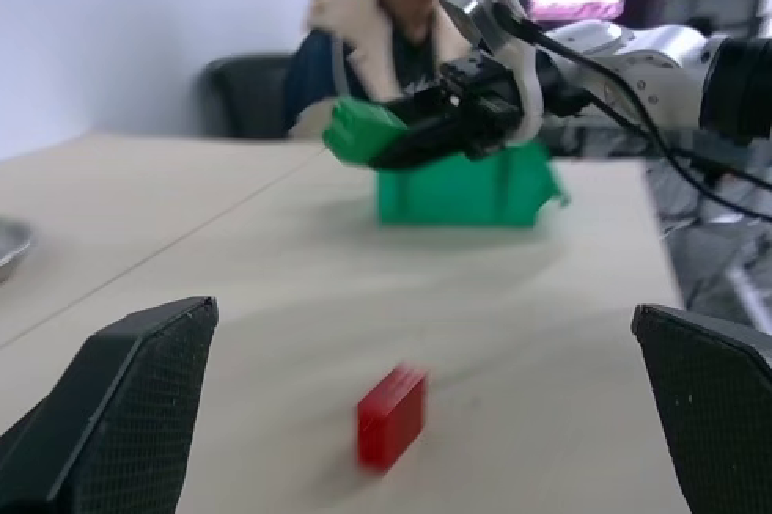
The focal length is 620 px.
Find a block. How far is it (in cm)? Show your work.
Pixel: (390, 411)
Edge pixels: (391, 371), (391, 464)
Span in pixels = 464 − 371 = 93 px
Physical span ≈ 4.3 cm
Distance from the camera = focal length × physical span ÷ span in pixels = 620 × 4.3 ÷ 93 = 28.7 cm
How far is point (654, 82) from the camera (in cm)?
39.5
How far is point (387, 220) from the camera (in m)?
0.568
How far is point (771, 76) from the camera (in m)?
0.357
